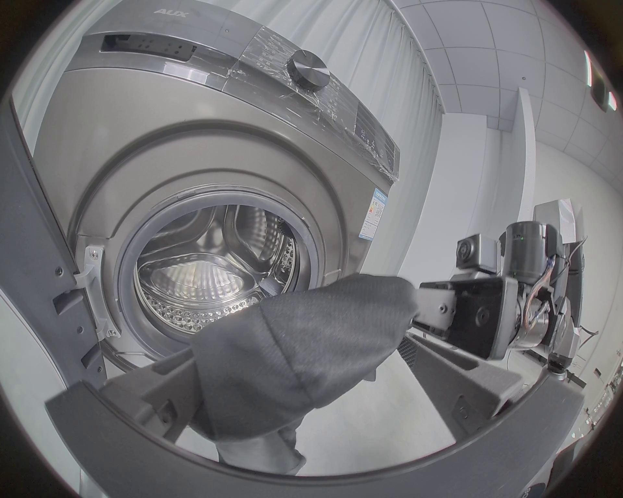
Point (345, 253) appears at a camera distance of 35 cm.
The image puts point (370, 259) at a depth of 160 cm.
Point (409, 152) has a depth from the camera of 137 cm.
Of the two, point (228, 168) and point (444, 195), the farther is point (444, 195).
